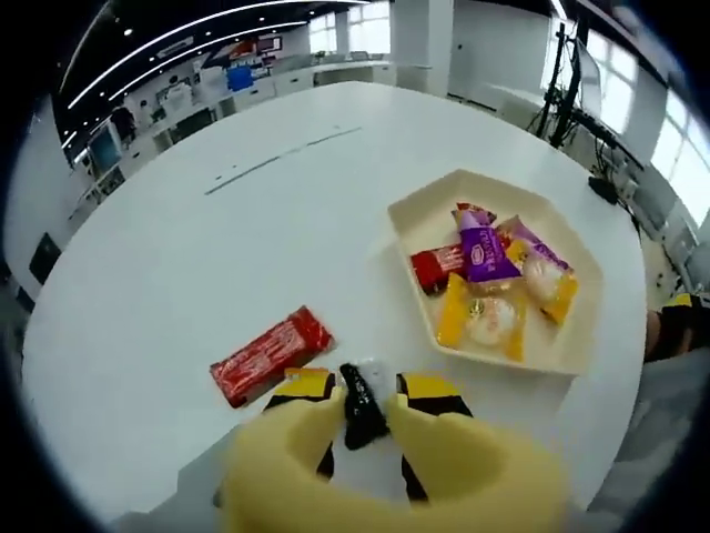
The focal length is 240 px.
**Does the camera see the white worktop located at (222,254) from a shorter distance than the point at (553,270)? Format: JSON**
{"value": false}

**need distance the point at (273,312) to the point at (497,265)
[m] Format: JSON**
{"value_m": 0.163}

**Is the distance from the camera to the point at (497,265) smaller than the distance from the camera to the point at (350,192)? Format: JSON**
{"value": true}

